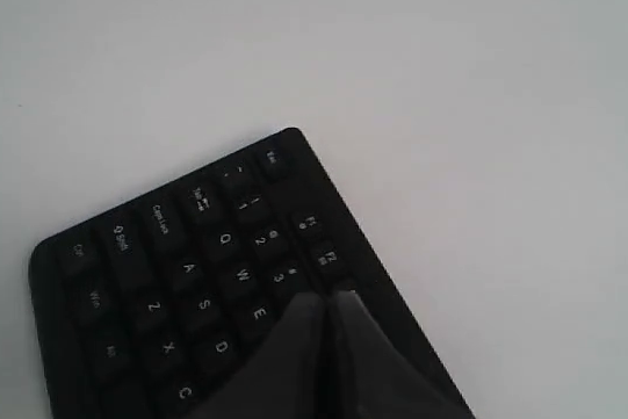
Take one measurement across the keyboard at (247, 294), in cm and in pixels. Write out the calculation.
True span ≈ 15.1 cm
Edges: (38, 338), (382, 266)
Span in the image = √((382 − 38)² + (338 − 266)²) = 351 px
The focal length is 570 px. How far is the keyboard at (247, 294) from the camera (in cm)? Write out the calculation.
Distance = focal length × true span ÷ span in the image = 570 × 15.1 ÷ 351 = 24.5 cm
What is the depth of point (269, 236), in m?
0.256
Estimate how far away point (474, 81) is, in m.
0.315
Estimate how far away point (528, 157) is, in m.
0.291
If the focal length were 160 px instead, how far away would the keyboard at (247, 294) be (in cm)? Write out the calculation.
Distance = focal length × true span ÷ span in the image = 160 × 15.1 ÷ 351 = 6.9 cm
